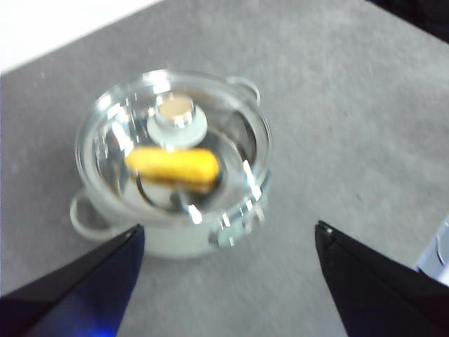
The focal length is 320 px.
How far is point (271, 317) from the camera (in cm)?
43.1
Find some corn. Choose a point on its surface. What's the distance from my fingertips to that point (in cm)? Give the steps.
Where the fingertips would meet: at (229, 233), depth ≈ 13.3 cm
Corn: at (193, 166), depth ≈ 45.2 cm
Forward = object depth - fingertip depth = 45.2 - 13.3 = 31.9 cm
Right of the fingertips ≈ -5.1 cm
Down from the fingertips ≈ -3.0 cm
Total distance = √(forward² + right² + down²) = √(31.9² + (-5.1)² + (-3.0)²) = 32.4 cm
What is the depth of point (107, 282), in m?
0.100
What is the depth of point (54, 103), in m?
0.601
